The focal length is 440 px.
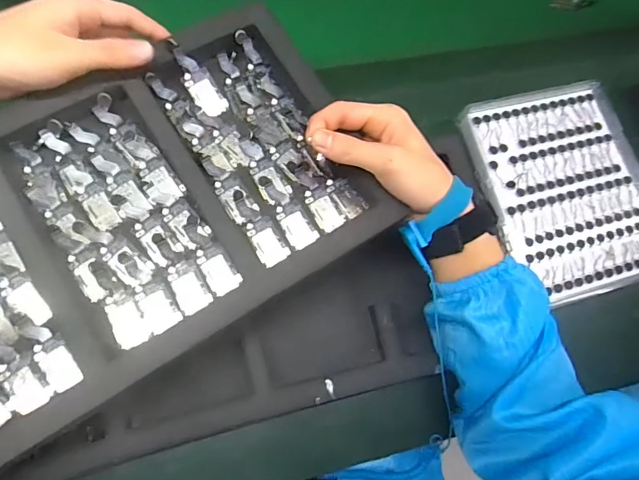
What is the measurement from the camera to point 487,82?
0.485 metres

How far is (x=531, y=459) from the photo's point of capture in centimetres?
31.0

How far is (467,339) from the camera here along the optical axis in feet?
1.119

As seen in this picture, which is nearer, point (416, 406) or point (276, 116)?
point (276, 116)

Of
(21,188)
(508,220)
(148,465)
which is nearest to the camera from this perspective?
(21,188)

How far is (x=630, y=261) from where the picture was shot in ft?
1.413

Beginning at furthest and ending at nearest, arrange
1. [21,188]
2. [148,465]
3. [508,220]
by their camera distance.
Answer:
[508,220]
[148,465]
[21,188]

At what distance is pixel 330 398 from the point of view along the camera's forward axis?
374mm

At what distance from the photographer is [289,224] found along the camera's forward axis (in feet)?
1.139

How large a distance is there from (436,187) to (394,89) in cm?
18.6

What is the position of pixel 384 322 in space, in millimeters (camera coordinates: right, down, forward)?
(59, 73, 395)

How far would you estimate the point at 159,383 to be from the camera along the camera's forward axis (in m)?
0.368

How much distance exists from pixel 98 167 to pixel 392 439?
338 millimetres

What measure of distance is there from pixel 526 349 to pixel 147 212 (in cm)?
30.1

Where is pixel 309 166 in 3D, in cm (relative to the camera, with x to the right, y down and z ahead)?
(-0.8, -6.0, 35.9)

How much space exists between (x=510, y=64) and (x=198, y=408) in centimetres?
49.0

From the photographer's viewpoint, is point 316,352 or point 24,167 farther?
point 316,352

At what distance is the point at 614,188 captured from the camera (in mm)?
451

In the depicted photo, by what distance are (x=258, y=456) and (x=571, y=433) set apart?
9.87 inches

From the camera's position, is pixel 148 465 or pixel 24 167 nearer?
pixel 24 167

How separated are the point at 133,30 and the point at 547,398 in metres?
0.424

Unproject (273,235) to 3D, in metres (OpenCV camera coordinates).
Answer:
(-0.036, -0.004, 0.345)

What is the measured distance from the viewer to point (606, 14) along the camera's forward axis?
0.523 metres
